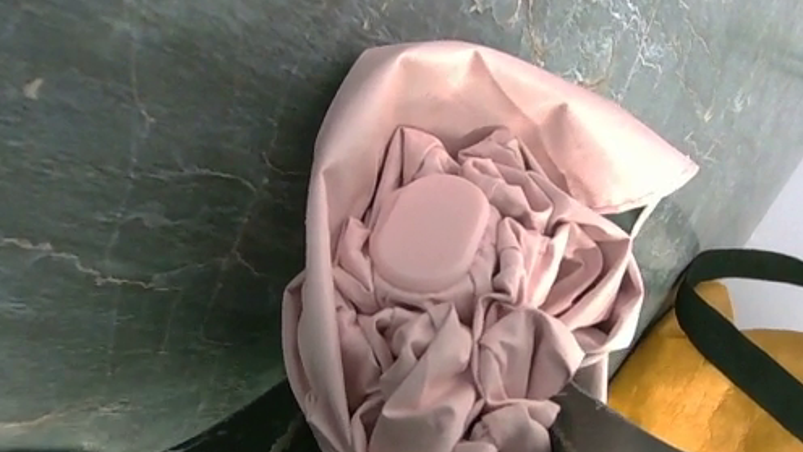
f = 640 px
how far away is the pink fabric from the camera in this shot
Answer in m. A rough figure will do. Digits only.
0.09

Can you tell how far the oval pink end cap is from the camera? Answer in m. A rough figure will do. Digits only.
0.10

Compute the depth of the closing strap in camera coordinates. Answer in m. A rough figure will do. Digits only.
0.45

